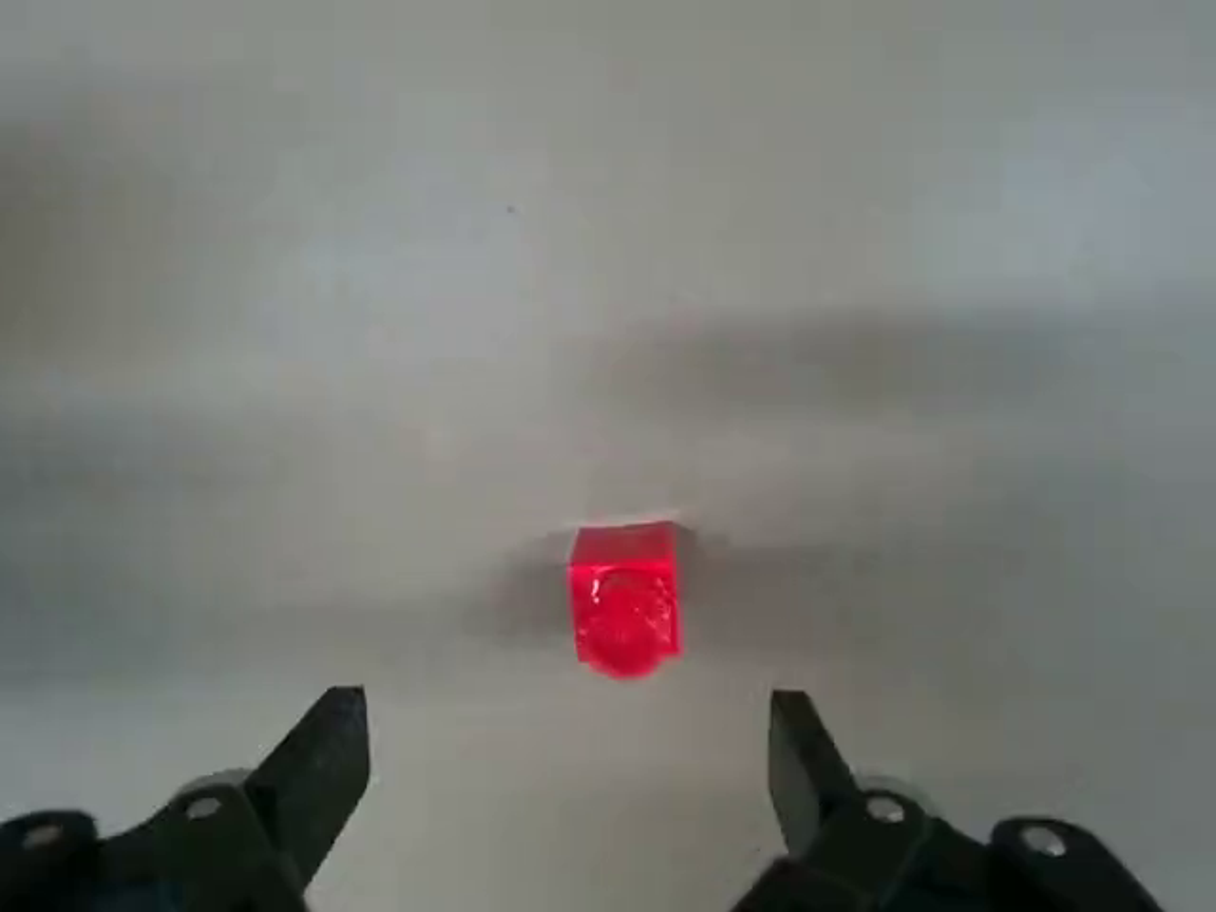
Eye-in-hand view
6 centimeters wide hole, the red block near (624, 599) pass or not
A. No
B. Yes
B
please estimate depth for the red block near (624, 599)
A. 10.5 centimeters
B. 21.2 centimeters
B
